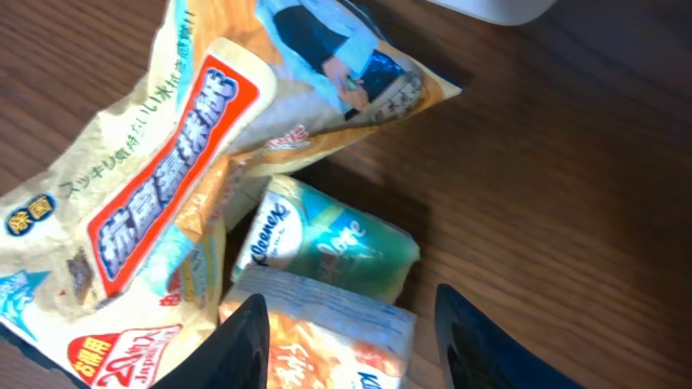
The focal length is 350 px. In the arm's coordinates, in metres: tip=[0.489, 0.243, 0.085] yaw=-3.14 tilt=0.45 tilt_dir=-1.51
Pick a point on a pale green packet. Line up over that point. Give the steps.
Pale green packet: at (318, 239)
Spot straight below the gripper: (346, 275)
Error right in the picture ≈ -0.013 m
Error up in the picture ≈ 0.016 m
Picture right, in the arm's axes = (cos(yaw), sin(yaw)) = (cos(-3.14), sin(-3.14)) = (-1.000, -0.002)
Picture up, in the arm's axes = (-sin(yaw), cos(yaw)) = (0.002, -1.000)
Move = error right · picture right + error up · picture up = -0.013 · (-1.000, -0.002) + 0.016 · (0.002, -1.000) = (0.013, -0.016) m
Target = tip + move = (0.489, 0.243) + (0.013, -0.016) = (0.502, 0.227) m
Distance to move = √(0.013² + (-0.016)²) = 0.021 m
Already lined up (within 0.02 m)? 0.021 ≥ 0.02, so no
